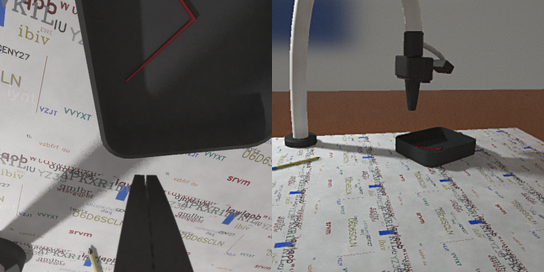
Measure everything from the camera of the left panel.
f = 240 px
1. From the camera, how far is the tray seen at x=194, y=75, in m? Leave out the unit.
0.221
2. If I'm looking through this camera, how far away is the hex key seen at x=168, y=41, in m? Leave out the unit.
0.201
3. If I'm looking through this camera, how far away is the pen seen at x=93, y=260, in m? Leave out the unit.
0.367
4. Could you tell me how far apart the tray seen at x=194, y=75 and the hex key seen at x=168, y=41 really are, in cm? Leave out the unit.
4.0
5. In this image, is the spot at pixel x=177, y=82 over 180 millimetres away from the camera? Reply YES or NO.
YES.
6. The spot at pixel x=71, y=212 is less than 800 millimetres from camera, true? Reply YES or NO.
YES.
